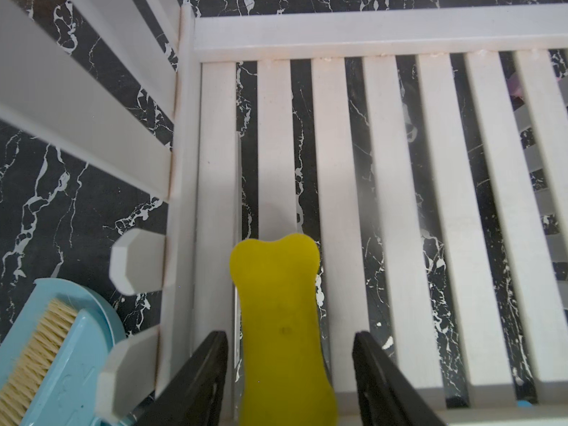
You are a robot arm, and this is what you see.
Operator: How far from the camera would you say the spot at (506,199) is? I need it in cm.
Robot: 12 cm.
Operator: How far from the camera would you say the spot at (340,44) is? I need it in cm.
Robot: 13 cm.
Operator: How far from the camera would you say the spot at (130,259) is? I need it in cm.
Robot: 8 cm.
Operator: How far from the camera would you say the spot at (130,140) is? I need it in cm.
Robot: 9 cm.
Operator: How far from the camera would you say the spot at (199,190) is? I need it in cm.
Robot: 13 cm.
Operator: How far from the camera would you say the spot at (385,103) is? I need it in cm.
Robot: 13 cm.
